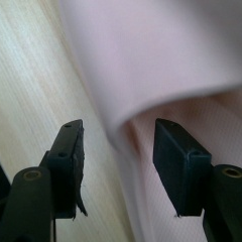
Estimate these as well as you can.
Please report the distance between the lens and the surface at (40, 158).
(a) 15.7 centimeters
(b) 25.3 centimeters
(a)
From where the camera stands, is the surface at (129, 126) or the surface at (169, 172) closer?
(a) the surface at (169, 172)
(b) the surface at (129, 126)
(a)
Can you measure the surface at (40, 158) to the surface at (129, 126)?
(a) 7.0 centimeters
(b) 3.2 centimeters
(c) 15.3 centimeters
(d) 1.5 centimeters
(a)
